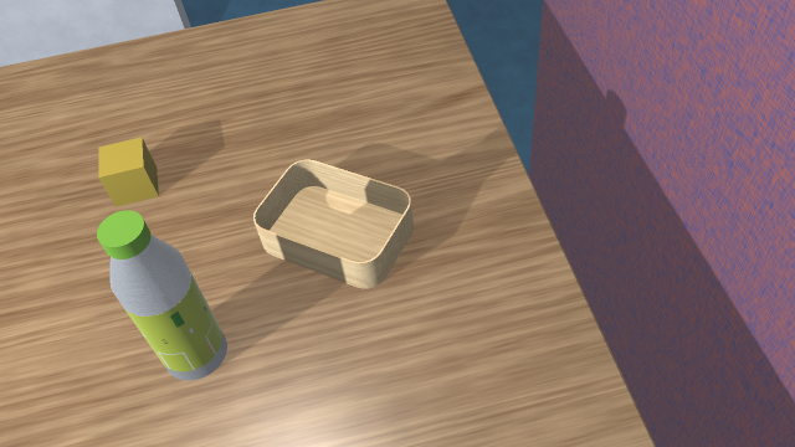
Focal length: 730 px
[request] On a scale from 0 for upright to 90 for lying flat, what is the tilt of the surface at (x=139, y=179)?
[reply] 0°
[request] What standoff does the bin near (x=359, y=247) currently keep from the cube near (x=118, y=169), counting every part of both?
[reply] 5 inches
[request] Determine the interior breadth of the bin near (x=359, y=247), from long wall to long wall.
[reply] 3 inches
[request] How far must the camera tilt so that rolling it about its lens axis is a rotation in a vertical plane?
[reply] 51°
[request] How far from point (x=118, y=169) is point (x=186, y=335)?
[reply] 9 inches
